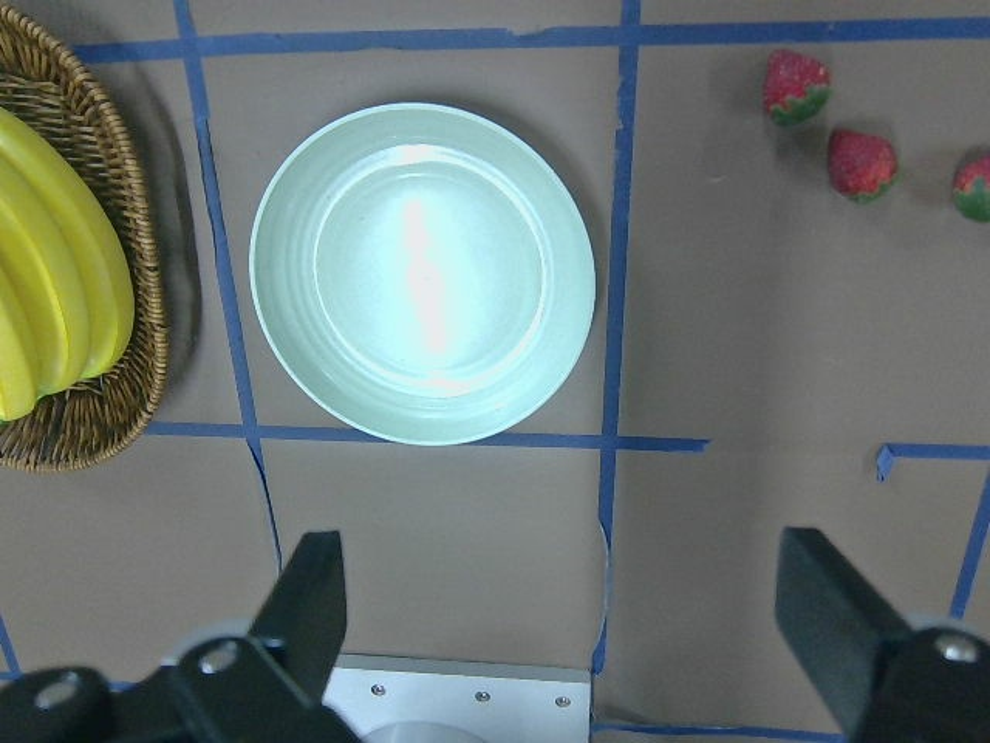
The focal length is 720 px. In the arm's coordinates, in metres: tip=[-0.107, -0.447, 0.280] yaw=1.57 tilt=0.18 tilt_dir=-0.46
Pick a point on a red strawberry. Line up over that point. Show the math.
Red strawberry: pixel (798, 81)
Spot straight below the gripper: (574, 269)
Offset right in the image ≈ 0.107 m
Offset up in the image ≈ 0.095 m
Image right, in the arm's axes = (cos(yaw), sin(yaw)) = (cos(1.57), sin(1.57)) = (0.001, 1.000)
Image up, in the arm's axes = (-sin(yaw), cos(yaw)) = (-1.000, 0.001)
Move = offset right × image right + offset up × image up = 0.107 × (0.001, 1.000) + 0.095 × (-1.000, 0.001) = (-0.095, 0.107) m
New position = tip + move = (-0.107, -0.447) + (-0.095, 0.107) = (-0.202, -0.340) m
Length of the move = √((-0.095)² + 0.107²) = 0.143 m
Already lined up (within 0.02 m)? 0.143 ≥ 0.02, so no
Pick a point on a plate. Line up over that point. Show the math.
Plate: pixel (424, 267)
Spot straight below the gripper: (574, 269)
Offset right in the image ≈ -0.087 m
Offset up in the image ≈ -0.001 m
Image right, in the arm's axes = (cos(yaw), sin(yaw)) = (cos(1.57), sin(1.57)) = (0.001, 1.000)
Image up, in the arm's axes = (-sin(yaw), cos(yaw)) = (-1.000, 0.001)
Move = offset right × image right + offset up × image up = -0.087 × (0.001, 1.000) + (-0.001) × (-1.000, 0.001) = (0.001, -0.087) m
New position = tip + move = (-0.107, -0.447) + (0.001, -0.087) = (-0.106, -0.534) m
Length of the move = √(0.001² + (-0.087)²) = 0.087 m
Already lined up (within 0.02 m)? 0.087 ≥ 0.02, so no
